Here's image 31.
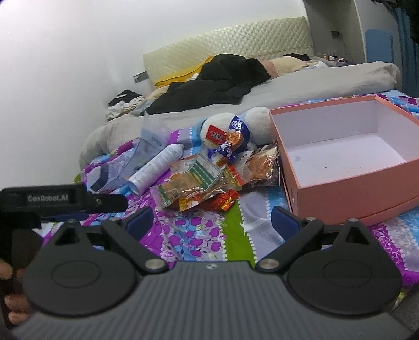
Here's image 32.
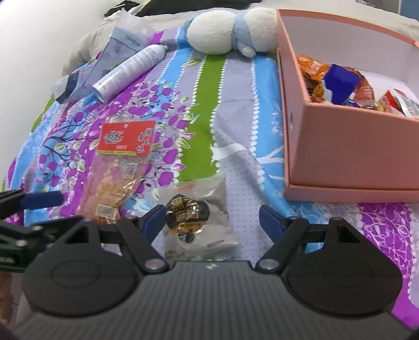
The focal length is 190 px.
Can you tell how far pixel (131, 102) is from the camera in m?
0.36

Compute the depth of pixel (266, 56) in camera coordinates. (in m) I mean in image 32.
0.36

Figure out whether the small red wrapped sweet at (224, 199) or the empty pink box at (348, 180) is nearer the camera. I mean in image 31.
empty pink box

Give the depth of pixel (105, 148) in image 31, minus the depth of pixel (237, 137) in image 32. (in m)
0.62

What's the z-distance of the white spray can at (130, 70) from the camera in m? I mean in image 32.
0.40

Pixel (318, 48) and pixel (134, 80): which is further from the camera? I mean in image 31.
pixel (134, 80)

